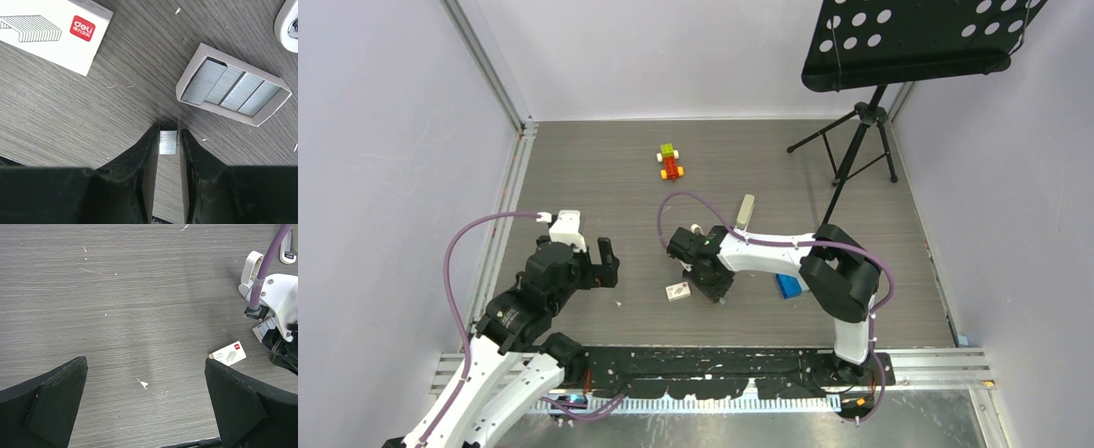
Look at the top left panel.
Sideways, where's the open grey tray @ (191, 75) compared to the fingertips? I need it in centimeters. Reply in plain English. The TCP must translate sideways to align with the open grey tray @ (191, 75), by 1.2 centimeters right.
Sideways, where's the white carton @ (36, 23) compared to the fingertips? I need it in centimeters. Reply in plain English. The TCP must translate sideways to align with the white carton @ (36, 23), by 5.0 centimeters left.
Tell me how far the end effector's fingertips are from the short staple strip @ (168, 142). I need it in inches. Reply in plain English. Measured at the fingertips, my distance to the short staple strip @ (168, 142) is 0.4 inches.
